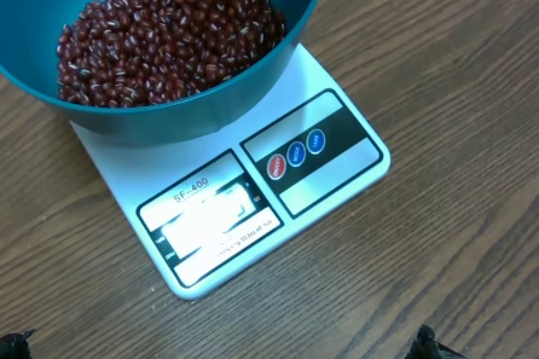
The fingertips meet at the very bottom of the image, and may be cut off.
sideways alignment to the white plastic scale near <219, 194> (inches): 0.1 left
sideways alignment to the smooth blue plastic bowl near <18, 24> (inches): 4.3 left
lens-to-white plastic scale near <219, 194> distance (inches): 9.1
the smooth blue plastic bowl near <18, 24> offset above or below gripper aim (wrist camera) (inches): 2.9 up
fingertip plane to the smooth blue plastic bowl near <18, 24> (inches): 6.3
